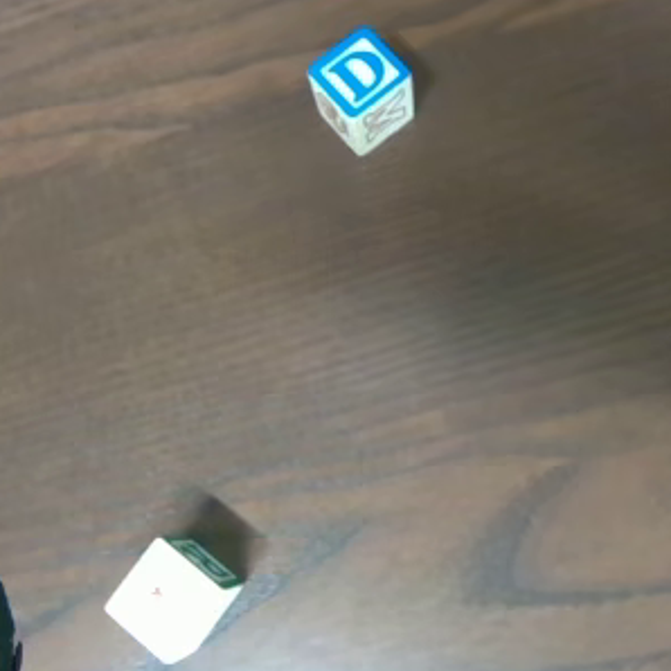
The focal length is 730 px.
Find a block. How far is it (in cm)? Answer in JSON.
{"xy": [359, 77], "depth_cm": 27.6}
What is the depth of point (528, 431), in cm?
27.1
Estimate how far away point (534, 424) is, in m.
0.27
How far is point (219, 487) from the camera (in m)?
0.28
